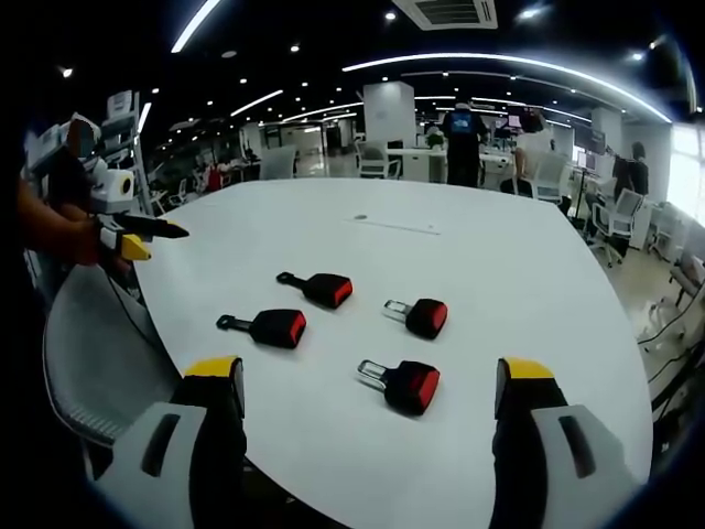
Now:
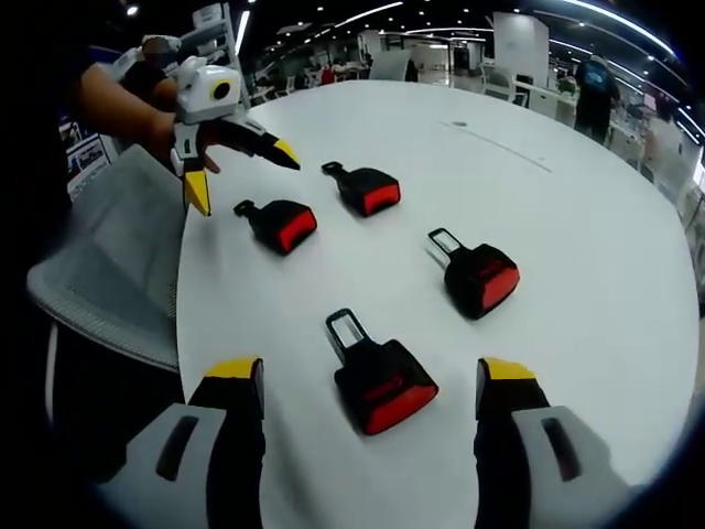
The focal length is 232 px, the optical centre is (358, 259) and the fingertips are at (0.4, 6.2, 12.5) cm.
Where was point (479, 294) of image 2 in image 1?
[431, 324]
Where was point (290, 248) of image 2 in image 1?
[296, 342]
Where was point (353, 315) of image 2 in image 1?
[371, 361]
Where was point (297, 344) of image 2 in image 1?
[344, 395]
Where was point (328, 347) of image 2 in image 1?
[365, 387]
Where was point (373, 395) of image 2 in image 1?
[413, 385]
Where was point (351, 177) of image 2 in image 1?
[312, 283]
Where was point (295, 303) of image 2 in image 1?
[324, 374]
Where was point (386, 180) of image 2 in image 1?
[340, 279]
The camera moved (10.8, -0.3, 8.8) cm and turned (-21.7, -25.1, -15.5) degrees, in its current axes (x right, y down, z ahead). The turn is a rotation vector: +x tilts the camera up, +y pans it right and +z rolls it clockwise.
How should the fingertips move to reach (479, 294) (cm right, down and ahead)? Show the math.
Same point in image 1: (431, 324)
Lens distortion: too large to triangulate
Estimated depth ~ 14.2 cm
Right of the camera ~ 8.2 cm
Down from the camera ~ 2.4 cm
Offset = (right, down, depth) - fingertips = (8.2, 2.4, 14.2) - (0.4, 6.2, 12.5) = (7.8, -3.8, 1.7) cm
Between the fingers? no
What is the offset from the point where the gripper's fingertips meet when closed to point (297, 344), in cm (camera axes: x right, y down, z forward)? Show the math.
Same point in image 1: (344, 395)
Lens distortion: significant, but it mostly cancels in the depth
Corrected for the turn = (344, 395) rotated by (21.7, 25.1, 15.5) degrees = (422, 303)
Parallax in x = 422 - 297 = 125 px
Pixels from centre = 422 - 358 = 64 px
Depth = (focal length * move right - pixels from centre * move ahead) / parallax = (232 * 10.8 - 64 * 8.8) / 125 = (2505.6 - 563.2) / 125 = 1942.4 / 125 = 15.5 cm
Right of the camera ~ -4.4 cm
Down from the camera ~ 6.2 cm
Offset = (right, down, depth) - fingertips = (-4.4, 6.2, 15.5) - (0.4, 6.2, 12.5) = (-4.8, 0.0, 3.0) cm
Between the fingers? no
